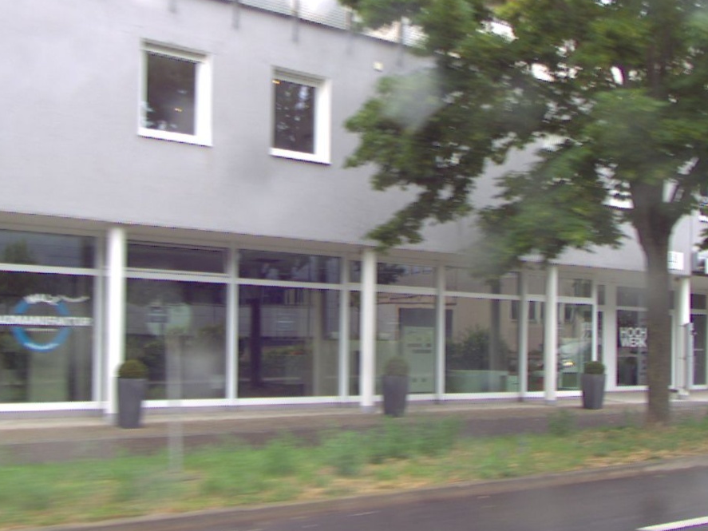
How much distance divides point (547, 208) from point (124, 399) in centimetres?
675

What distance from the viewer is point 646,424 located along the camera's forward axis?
440 inches

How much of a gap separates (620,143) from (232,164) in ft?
23.1

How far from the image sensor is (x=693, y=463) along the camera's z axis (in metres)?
9.02

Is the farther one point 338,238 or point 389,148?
point 338,238

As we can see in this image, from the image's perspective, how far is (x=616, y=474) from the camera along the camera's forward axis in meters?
8.16

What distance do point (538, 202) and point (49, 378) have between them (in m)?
8.45

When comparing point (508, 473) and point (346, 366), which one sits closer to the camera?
point (508, 473)

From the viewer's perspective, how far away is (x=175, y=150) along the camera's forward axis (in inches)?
512

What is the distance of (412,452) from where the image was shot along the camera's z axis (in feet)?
27.5

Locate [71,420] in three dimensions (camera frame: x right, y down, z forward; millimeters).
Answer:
(-4327, 2264, 11568)

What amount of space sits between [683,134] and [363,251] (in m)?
7.67

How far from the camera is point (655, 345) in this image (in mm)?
11552

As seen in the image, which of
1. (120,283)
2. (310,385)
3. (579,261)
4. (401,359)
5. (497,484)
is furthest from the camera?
(579,261)

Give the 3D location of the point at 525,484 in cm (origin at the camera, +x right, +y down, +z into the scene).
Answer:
(166, 204, 767)

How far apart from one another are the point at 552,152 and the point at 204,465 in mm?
6102

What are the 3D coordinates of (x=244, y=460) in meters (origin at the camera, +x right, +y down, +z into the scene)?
(-0.93, 1.59, 6.51)

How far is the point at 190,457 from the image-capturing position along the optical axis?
7.73 meters

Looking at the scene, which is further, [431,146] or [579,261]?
[579,261]

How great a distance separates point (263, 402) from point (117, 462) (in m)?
7.60

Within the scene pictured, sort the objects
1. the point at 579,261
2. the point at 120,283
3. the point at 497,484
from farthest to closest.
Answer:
the point at 579,261 > the point at 120,283 > the point at 497,484

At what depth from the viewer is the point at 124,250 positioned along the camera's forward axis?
563 inches

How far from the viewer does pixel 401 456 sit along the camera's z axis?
8.12 m
